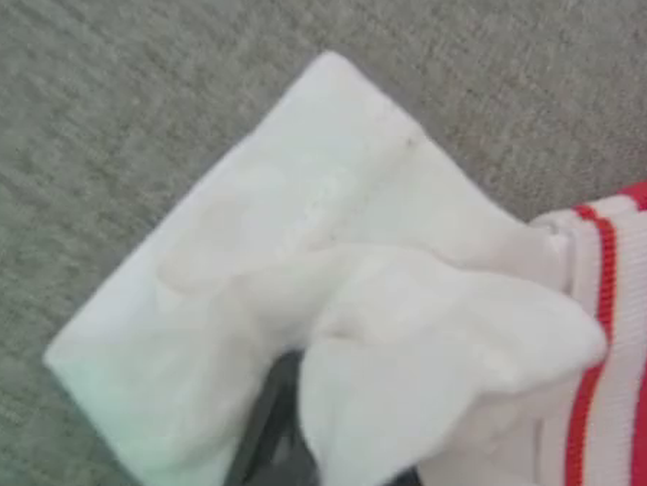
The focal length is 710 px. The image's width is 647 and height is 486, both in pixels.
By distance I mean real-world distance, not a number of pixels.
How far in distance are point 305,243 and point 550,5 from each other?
6.9cm

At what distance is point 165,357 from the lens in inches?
3.48

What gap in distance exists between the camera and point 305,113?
10.3cm

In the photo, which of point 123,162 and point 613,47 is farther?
point 613,47

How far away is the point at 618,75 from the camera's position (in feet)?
0.437

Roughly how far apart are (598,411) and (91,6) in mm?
97

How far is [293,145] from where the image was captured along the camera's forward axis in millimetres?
101

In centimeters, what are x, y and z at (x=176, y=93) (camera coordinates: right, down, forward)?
(-2.0, -2.0, 9.7)

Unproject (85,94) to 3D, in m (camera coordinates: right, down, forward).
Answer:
(-0.030, -0.019, 0.092)

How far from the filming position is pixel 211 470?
0.287 feet

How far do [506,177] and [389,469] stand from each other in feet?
0.193

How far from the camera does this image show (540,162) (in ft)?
0.396

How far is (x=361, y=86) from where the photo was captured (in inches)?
4.19

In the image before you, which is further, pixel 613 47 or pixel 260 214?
pixel 613 47

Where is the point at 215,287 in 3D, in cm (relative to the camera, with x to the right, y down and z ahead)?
(-1.4, 0.6, 9.3)

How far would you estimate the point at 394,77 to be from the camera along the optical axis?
0.112 m

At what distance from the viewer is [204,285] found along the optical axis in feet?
0.302

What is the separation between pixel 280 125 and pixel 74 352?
41 millimetres
